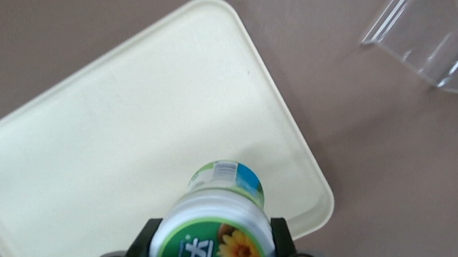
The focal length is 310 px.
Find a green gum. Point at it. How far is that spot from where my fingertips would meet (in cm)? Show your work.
Where the fingertips would meet: at (219, 229), depth ~ 15.5 cm
Green gum: at (216, 250), depth ~ 12.8 cm
Ahead = object depth - fingertip depth = 12.8 - 15.5 = -2.7 cm
Right of the fingertips ~ 0.0 cm
Down from the fingertips ~ 0.0 cm
Straight-line distance = sqrt(ahead**2 + right**2 + down**2) = sqrt((-2.7)**2 + 0.0**2 + 0.0**2) = 2.7 cm
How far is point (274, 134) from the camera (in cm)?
32.0
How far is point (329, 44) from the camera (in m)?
0.303
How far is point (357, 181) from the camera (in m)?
0.324
